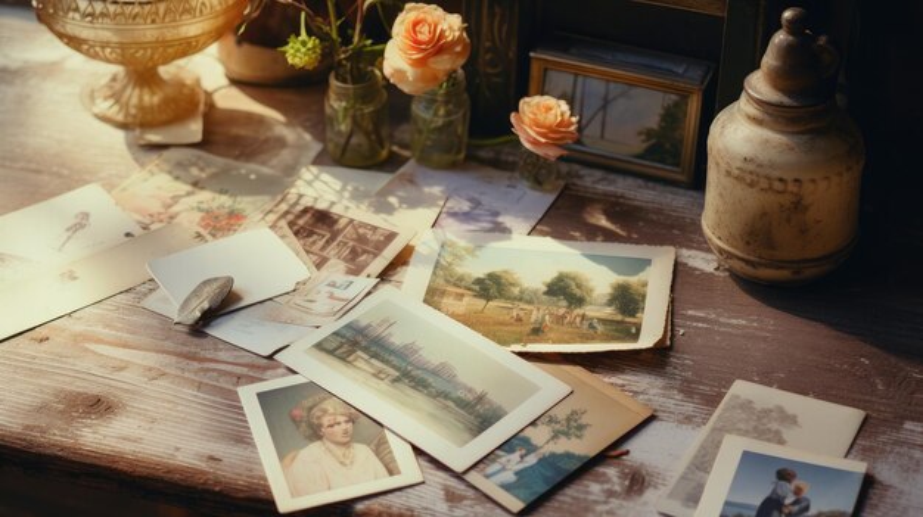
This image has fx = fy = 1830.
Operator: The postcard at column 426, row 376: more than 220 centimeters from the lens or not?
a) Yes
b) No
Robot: b
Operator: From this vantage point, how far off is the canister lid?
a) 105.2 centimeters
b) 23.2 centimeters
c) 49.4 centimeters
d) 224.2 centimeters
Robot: a
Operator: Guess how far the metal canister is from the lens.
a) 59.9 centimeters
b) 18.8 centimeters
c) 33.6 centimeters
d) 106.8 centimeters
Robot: d
